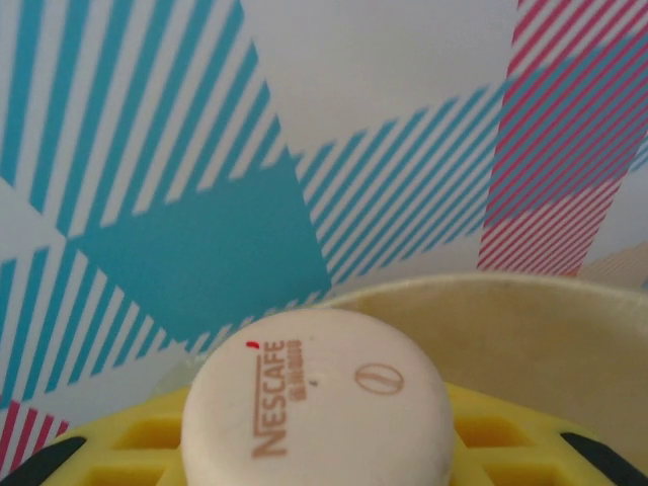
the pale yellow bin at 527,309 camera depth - 15 centimetres.
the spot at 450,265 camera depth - 23 centimetres.
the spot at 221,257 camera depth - 17 centimetres.
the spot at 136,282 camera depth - 17 centimetres.
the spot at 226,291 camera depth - 19 centimetres.
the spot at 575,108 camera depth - 17 centimetres.
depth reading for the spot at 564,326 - 15 centimetres.
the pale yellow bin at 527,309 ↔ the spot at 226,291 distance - 13 centimetres.
